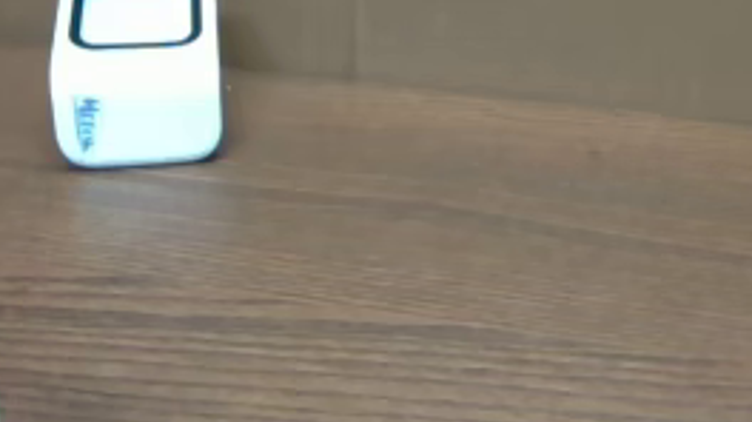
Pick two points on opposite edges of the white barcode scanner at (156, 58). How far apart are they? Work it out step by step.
Real span ≈ 8.7 cm
Opposite edges: (52, 64), (217, 55)
Span in pixels = √((217 − 52)² + (64 − 55)²) = 165 px
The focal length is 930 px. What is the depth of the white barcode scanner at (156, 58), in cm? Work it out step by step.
Distance = focal length × real span / span in pixels = 930 × 8.7 / 165 = 49.0 cm
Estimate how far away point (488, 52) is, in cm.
62.8
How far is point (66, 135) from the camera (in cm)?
50.4
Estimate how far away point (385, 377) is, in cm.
37.6
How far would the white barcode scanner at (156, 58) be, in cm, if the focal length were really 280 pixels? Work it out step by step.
Distance = focal length × real span / span in pixels = 280 × 8.7 / 165 = 14.8 cm
